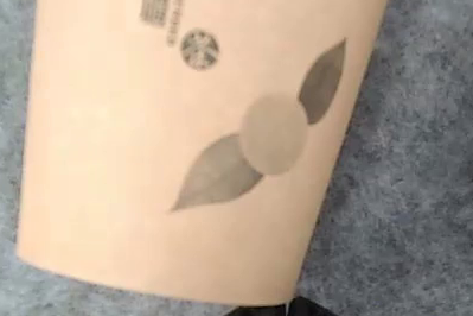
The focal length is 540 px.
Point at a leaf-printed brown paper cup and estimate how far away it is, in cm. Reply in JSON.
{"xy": [200, 64], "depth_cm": 8.4}
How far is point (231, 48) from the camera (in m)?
0.085
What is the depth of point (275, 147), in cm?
9.3
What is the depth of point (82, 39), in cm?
8.4
